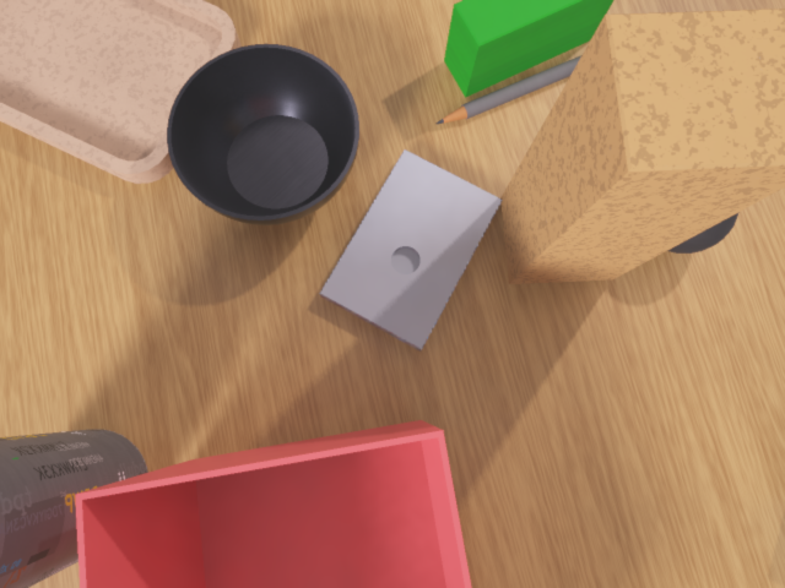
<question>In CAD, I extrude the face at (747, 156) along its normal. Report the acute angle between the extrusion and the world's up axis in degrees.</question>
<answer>1</answer>
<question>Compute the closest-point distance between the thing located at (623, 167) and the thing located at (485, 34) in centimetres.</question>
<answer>6.0</answer>
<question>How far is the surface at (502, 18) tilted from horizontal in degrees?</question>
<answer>0</answer>
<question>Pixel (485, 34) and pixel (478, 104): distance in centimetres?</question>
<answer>3.9</answer>
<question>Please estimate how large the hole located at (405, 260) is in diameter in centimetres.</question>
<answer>1.4</answer>
